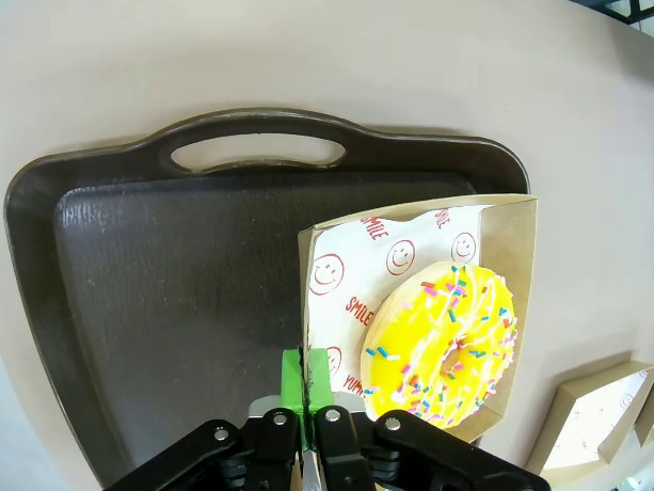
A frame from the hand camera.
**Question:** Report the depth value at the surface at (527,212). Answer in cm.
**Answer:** Around 18.1 centimeters.

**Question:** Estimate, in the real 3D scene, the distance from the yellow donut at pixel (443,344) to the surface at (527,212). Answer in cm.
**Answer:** Around 8.3 centimeters.

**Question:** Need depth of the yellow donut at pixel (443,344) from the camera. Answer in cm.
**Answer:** Around 15.9 centimeters.

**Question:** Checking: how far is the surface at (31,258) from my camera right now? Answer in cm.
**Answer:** Around 17.7 centimeters.

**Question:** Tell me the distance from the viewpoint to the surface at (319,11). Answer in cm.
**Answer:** Around 18.2 centimeters.

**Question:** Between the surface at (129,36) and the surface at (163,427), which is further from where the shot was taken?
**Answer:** The surface at (163,427).

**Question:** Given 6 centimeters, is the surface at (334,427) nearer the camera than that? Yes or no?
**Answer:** No.

